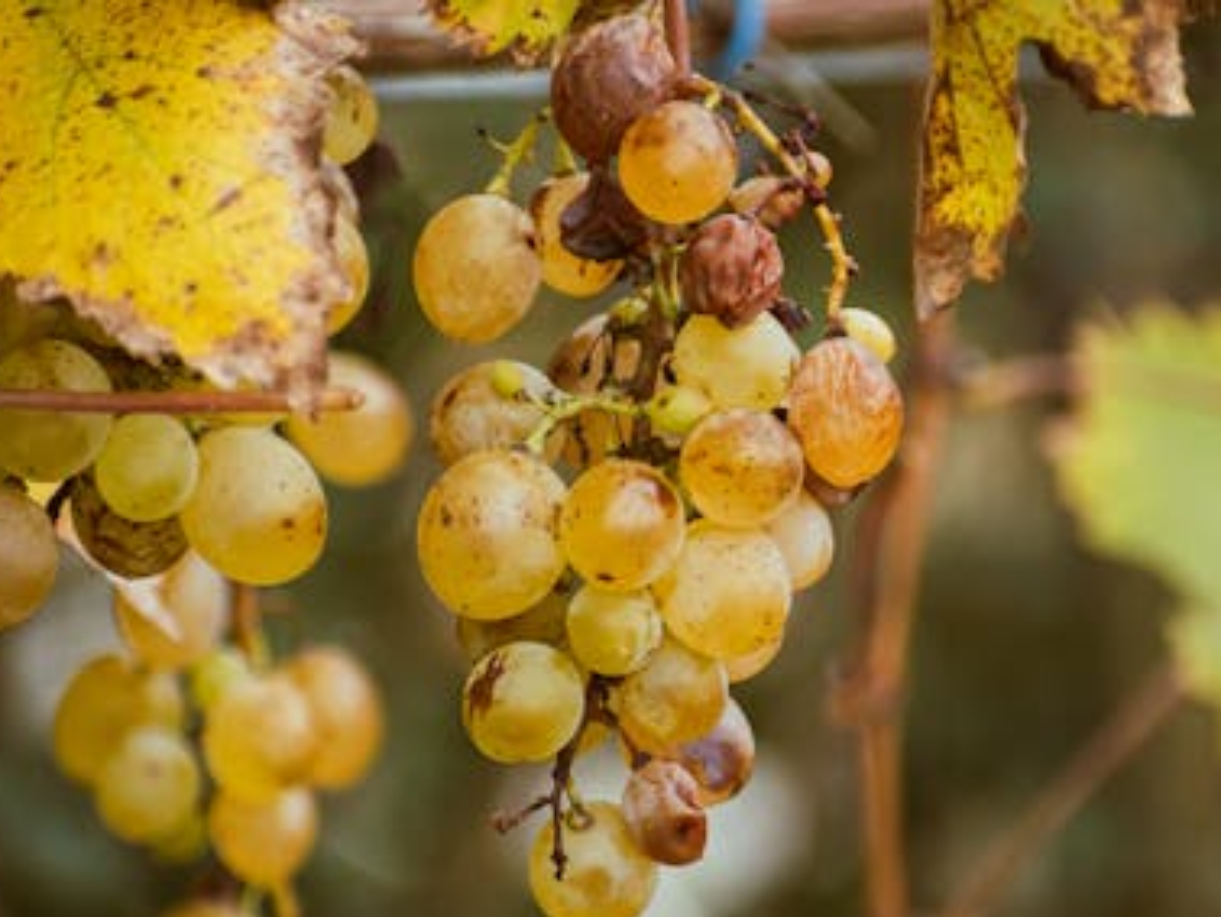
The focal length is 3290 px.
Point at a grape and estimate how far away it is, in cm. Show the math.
Pixel: (490, 533)
Edges: (474, 617), (510, 452)
Span in pixels = √((510 − 474)² + (617 − 452)²) = 169 px
Physical span ≈ 1.6 cm
Distance = focal length × physical span ÷ span in pixels = 3290 × 1.6 ÷ 169 = 31.1 cm
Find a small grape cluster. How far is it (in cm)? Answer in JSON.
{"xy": [639, 455], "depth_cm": 32.1}
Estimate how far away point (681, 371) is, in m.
0.314
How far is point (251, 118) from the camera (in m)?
0.311
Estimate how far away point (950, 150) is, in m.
0.328
